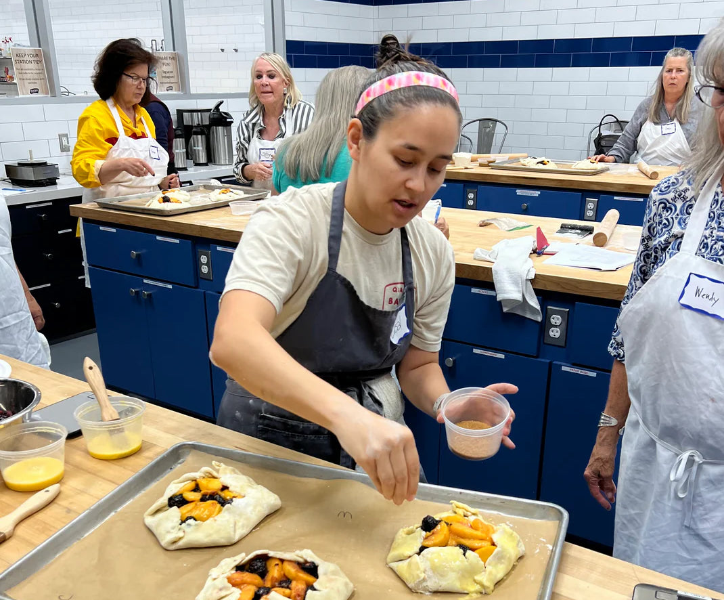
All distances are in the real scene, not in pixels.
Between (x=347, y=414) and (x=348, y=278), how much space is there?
0.44m

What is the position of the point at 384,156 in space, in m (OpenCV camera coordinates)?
(0.04, -0.27, 1.20)

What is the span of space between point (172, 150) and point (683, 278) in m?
4.14

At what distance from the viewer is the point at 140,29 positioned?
6.14 meters

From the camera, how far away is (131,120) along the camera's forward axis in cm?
398

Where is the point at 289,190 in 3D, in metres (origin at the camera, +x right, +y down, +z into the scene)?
(-0.16, -0.24, 1.40)

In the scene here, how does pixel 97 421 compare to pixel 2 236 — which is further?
pixel 2 236

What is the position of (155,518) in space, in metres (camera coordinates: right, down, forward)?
(-0.35, 0.37, 1.11)

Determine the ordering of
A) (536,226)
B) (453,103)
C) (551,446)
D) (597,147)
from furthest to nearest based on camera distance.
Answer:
(597,147), (536,226), (551,446), (453,103)

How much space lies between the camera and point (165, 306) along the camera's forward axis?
11.1ft

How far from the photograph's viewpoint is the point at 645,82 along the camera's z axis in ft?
20.9

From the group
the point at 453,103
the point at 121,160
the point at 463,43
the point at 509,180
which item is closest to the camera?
the point at 453,103

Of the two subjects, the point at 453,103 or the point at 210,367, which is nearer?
the point at 453,103

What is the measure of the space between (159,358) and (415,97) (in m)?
2.69

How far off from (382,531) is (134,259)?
2710 mm

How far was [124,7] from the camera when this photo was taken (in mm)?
6078

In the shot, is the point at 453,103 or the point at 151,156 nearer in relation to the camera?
the point at 453,103

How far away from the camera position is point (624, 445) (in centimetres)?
154

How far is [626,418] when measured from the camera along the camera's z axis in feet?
5.23

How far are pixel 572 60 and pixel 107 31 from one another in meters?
4.65

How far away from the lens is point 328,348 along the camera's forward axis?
1.40 meters

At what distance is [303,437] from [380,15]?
7.33 metres

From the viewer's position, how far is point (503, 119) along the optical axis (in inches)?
286
